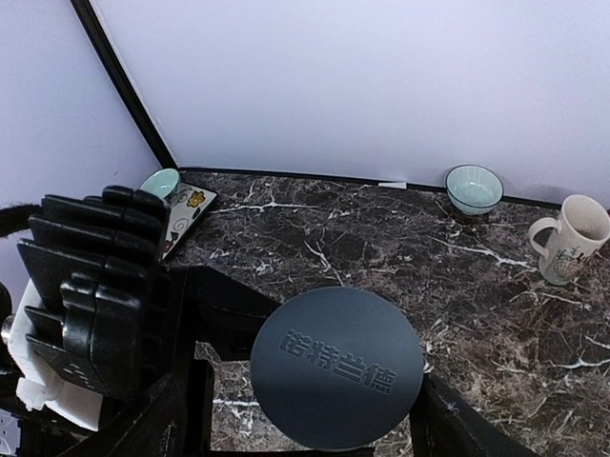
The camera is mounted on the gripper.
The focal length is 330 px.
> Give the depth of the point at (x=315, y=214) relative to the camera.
About 655 mm
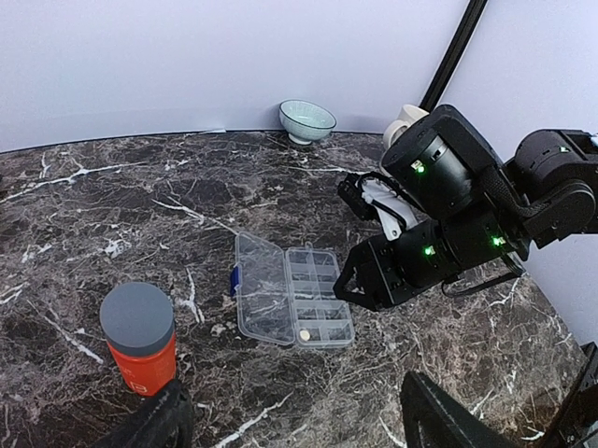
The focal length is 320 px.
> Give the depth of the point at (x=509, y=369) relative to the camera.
About 360 mm
